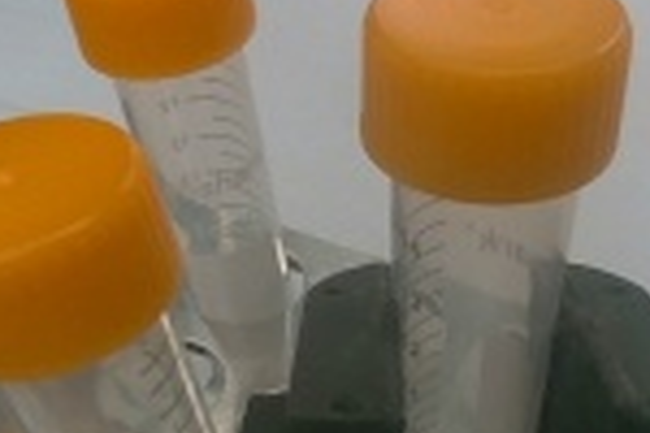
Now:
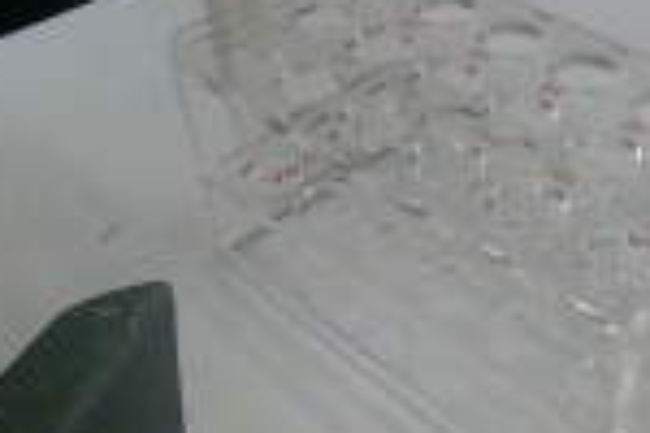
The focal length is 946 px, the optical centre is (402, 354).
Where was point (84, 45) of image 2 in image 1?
out of view
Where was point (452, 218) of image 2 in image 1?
out of view
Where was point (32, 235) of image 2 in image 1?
out of view
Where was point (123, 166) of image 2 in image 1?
out of view
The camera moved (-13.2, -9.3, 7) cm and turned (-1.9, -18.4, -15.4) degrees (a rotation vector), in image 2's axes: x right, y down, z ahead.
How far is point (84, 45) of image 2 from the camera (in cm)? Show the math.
In image 1: out of view, so can't triangulate
Estimated depth ≈ 39.5 cm
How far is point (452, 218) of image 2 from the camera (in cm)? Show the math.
In image 1: out of view, so can't triangulate
Estimated depth ≈ 19.6 cm
